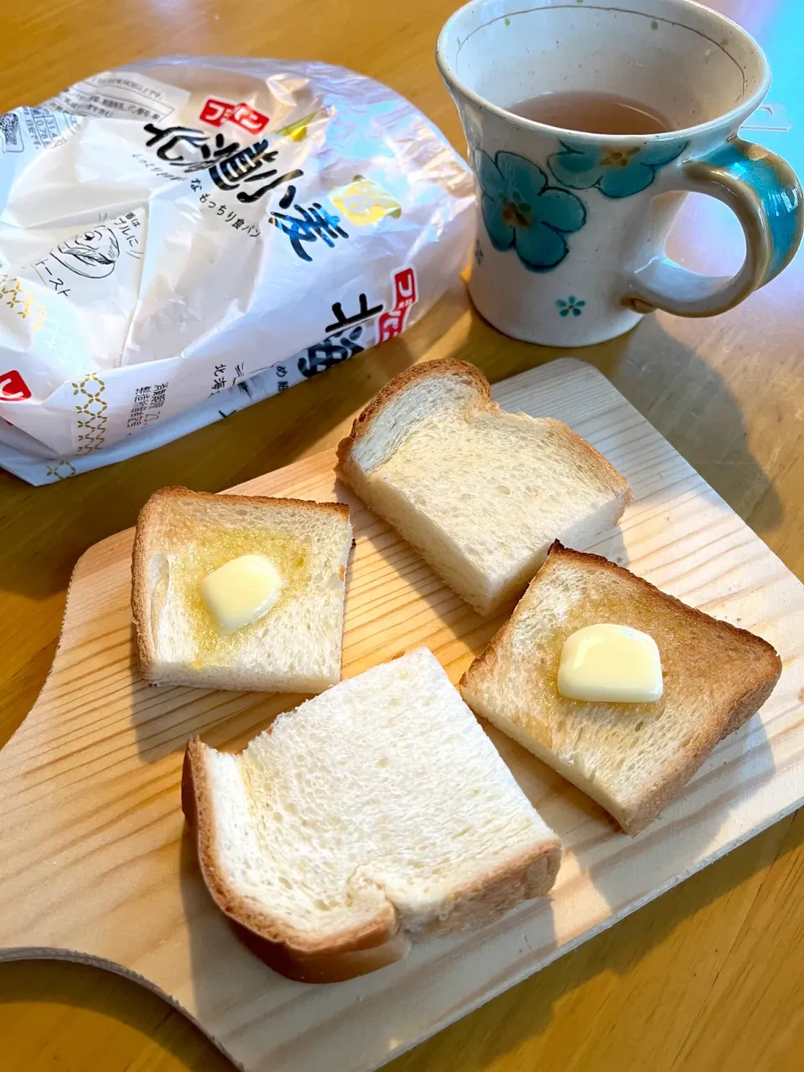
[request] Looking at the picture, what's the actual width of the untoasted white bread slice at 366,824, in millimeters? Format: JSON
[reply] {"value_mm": 83}
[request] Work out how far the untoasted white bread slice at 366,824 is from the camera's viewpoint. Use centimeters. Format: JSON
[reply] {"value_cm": 27.9}
